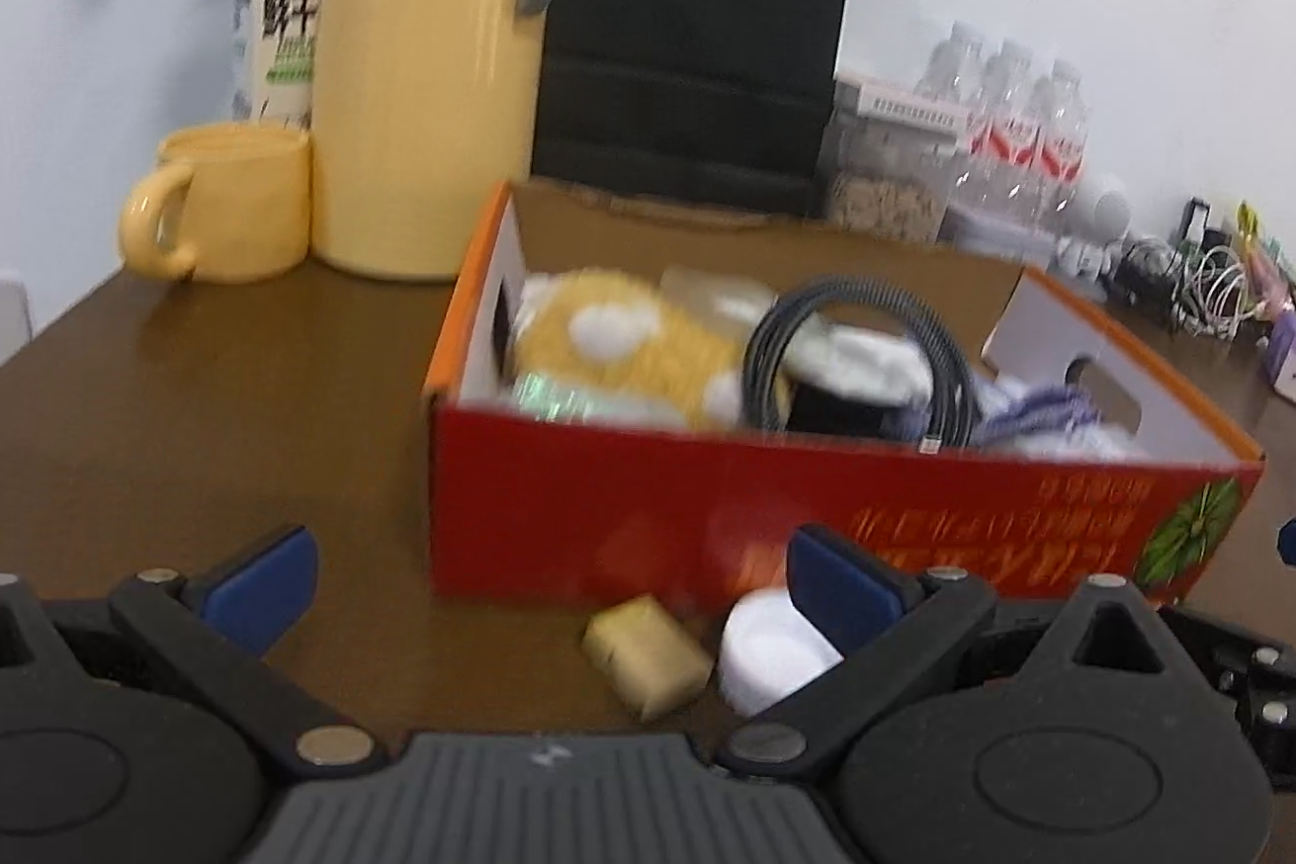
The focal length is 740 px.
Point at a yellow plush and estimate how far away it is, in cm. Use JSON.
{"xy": [593, 327], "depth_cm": 24.1}
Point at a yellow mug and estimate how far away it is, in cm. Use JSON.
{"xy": [224, 198], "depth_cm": 37.8}
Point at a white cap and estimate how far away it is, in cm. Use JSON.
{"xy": [774, 648], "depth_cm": 18.5}
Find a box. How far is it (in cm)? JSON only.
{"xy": [538, 510], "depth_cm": 19.1}
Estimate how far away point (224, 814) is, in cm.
4.7
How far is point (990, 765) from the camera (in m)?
0.05
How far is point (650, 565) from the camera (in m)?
0.20
